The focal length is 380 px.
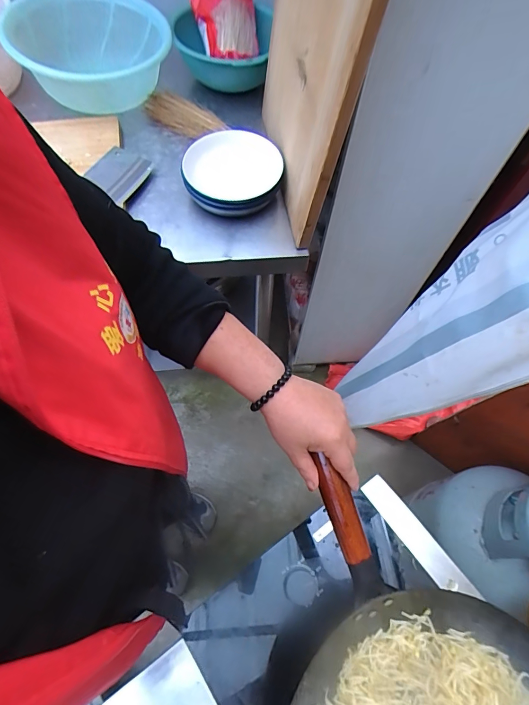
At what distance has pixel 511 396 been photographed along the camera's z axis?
685 millimetres

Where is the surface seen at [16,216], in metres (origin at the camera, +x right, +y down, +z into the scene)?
(-0.130, -0.070, 0.201)

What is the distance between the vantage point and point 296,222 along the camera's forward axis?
0.75m

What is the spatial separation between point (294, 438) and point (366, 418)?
77.2 cm

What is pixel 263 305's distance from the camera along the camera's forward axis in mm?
1024

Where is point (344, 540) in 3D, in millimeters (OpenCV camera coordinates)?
(86, 204, 396)

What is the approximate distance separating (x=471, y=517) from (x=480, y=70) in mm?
771

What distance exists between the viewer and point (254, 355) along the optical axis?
389 mm

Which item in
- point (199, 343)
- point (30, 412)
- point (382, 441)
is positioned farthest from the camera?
point (382, 441)

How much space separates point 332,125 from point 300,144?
19.9cm

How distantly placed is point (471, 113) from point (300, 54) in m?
0.31

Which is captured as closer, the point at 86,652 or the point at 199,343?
the point at 86,652

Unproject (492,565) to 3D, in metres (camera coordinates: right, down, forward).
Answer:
(0.447, 0.419, 0.716)

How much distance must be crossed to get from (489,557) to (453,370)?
377 millimetres

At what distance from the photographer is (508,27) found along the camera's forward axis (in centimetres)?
38.0

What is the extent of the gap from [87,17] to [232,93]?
0.42 m

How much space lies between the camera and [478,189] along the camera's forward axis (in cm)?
74.9

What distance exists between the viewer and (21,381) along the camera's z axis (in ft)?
0.58

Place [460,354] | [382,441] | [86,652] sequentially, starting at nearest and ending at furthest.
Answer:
[86,652] < [460,354] < [382,441]

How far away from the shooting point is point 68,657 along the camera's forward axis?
0.21 meters

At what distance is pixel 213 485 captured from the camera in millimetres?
1274

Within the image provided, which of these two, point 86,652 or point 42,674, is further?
point 86,652
